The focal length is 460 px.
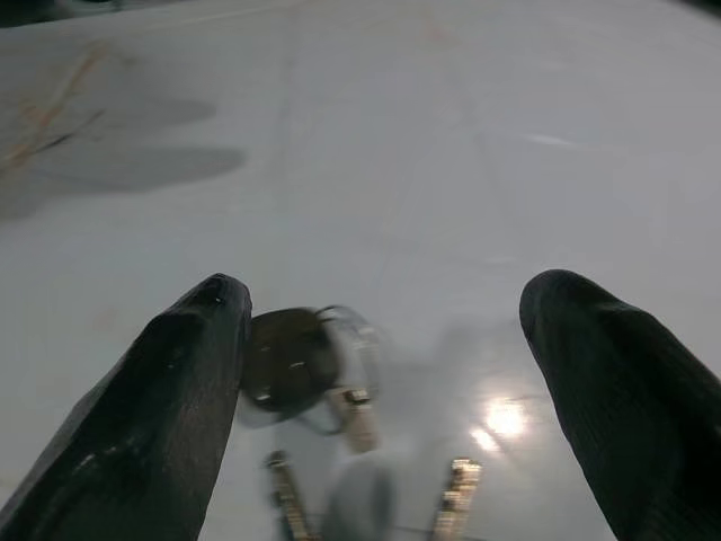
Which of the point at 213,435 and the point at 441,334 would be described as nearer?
the point at 213,435

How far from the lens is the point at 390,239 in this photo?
188 mm

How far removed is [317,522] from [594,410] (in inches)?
2.99

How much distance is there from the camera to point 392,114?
0.252m

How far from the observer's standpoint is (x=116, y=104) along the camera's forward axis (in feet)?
0.723

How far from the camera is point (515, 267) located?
190 mm

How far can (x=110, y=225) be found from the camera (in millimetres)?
170

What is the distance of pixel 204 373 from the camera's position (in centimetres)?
7.3

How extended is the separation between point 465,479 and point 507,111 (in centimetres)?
22.3

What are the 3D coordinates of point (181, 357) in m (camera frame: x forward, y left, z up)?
(0.067, 0.026, -0.013)

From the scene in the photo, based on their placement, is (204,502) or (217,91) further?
(217,91)

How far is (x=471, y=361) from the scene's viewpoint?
0.508 ft

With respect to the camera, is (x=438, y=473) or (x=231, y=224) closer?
(x=438, y=473)

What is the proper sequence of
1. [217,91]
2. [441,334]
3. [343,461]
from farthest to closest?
1. [217,91]
2. [441,334]
3. [343,461]

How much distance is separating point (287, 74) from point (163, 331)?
22.4 cm

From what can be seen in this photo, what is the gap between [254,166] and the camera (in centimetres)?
20.3

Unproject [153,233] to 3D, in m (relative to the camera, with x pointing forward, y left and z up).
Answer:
(0.170, 0.077, 0.012)

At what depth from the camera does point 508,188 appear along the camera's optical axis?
0.742ft

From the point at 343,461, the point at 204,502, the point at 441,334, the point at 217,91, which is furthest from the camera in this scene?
the point at 217,91

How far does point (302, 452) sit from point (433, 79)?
0.796ft

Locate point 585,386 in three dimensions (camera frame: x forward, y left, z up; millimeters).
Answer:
(79, -39, -21)

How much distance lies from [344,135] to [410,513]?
17.3cm
